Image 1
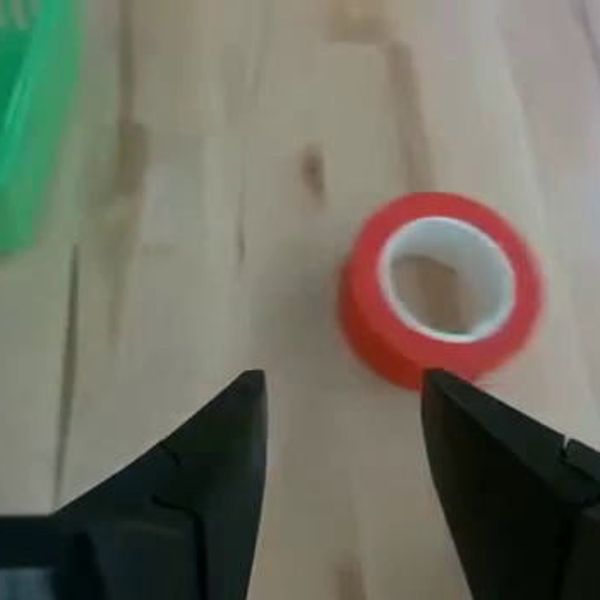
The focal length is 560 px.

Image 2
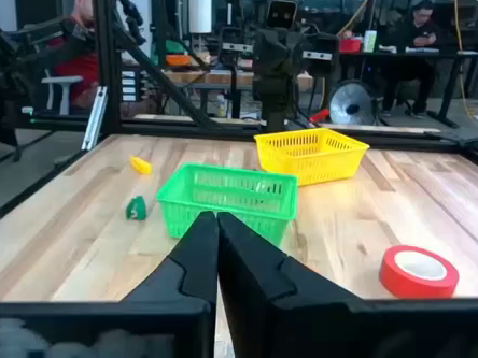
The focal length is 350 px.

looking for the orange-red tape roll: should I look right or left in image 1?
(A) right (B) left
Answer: A
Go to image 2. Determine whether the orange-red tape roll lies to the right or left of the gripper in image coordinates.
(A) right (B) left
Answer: A
